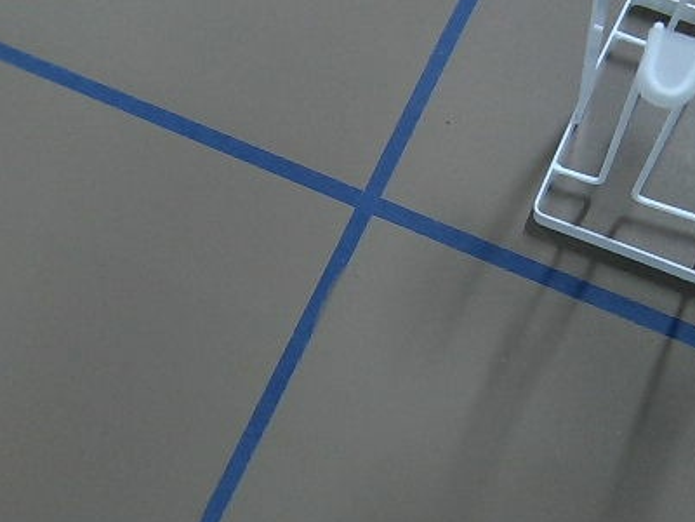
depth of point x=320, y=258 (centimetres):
42.3
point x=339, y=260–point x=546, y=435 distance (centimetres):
13.7
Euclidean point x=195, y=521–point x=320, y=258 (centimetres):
14.6
